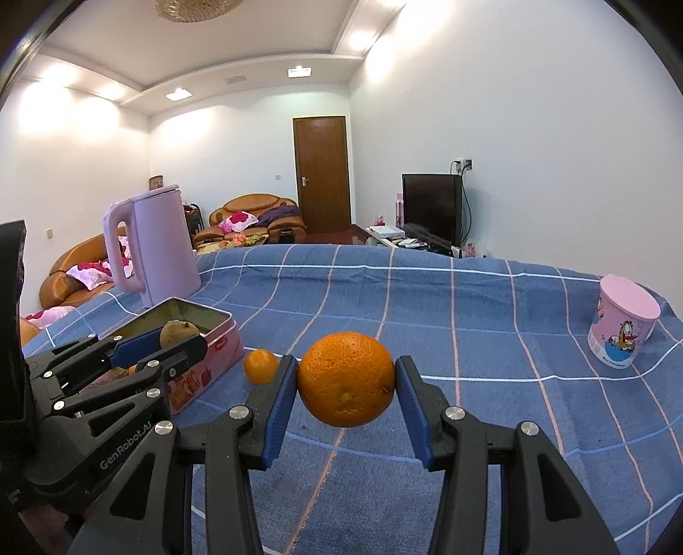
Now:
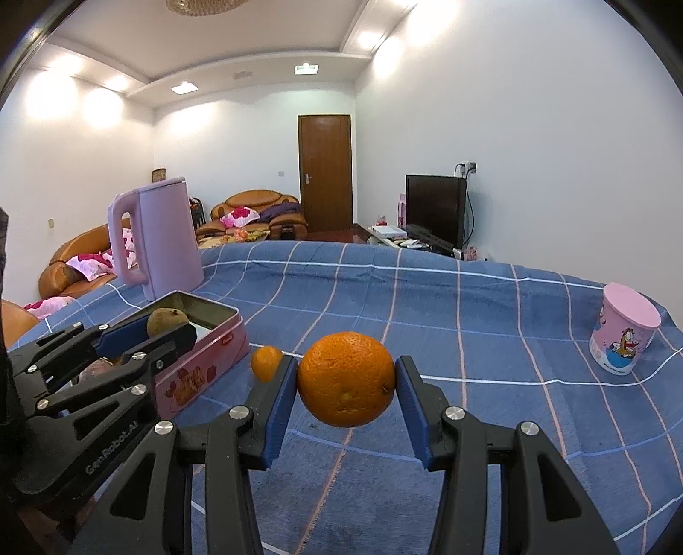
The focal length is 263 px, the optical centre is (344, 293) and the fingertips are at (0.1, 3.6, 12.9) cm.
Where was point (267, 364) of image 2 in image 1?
[260, 367]
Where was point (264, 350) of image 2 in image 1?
[256, 354]
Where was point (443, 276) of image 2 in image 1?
[436, 274]
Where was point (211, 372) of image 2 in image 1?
[206, 376]
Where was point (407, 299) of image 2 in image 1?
[401, 299]
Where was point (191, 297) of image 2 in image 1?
[187, 303]
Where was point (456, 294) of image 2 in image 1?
[450, 292]
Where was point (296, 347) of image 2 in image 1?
[289, 349]
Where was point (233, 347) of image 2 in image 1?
[227, 351]
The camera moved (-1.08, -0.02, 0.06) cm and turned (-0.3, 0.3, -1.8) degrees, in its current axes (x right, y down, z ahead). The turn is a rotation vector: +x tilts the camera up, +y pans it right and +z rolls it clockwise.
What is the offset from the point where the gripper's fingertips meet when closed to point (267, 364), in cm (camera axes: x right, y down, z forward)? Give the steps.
In image 1: (260, 367)
Lens distortion: too large to triangulate
Estimated depth ~ 22.0 cm
Right of the camera ~ -6.8 cm
Down from the camera ~ 6.3 cm
From the fingertips = (right, down, depth) - fingertips = (-6.8, 6.3, 22.0) - (0.1, 3.6, 12.9) = (-6.9, 2.7, 9.1) cm
Would the fingertips close on that exact spot? no
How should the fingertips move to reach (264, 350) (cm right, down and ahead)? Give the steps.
In image 1: (256, 354)
Lens distortion: too large to triangulate
Estimated depth ~ 23.0 cm
Right of the camera ~ -7.3 cm
Down from the camera ~ 5.2 cm
From the fingertips = (right, down, depth) - fingertips = (-7.3, 5.2, 23.0) - (0.1, 3.6, 12.9) = (-7.4, 1.6, 10.1) cm
Would the fingertips close on that exact spot? no
